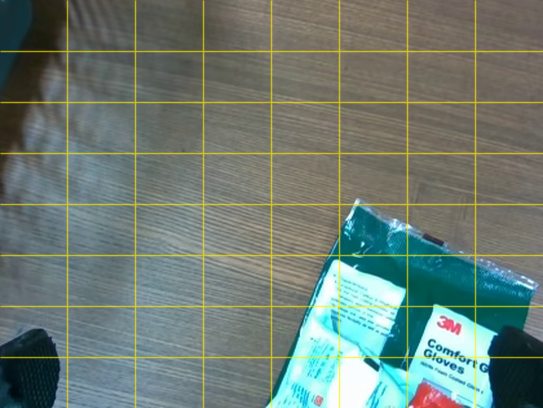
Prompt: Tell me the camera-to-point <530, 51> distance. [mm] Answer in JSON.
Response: {"answer_mm": 336}

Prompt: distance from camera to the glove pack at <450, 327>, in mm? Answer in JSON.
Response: {"answer_mm": 268}

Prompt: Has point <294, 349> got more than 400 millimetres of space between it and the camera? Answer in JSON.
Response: {"answer": false}

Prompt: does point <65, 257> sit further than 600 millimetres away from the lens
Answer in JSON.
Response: {"answer": false}

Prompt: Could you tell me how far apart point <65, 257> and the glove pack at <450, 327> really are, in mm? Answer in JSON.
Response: {"answer_mm": 261}

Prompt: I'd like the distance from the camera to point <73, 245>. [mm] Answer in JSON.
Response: {"answer_mm": 289}

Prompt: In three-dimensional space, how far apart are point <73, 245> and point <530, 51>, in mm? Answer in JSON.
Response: {"answer_mm": 382}

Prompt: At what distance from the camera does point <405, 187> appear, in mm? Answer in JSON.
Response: {"answer_mm": 305}

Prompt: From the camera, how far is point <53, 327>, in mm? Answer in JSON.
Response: {"answer_mm": 276}

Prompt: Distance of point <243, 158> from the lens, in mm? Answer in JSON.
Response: {"answer_mm": 308}

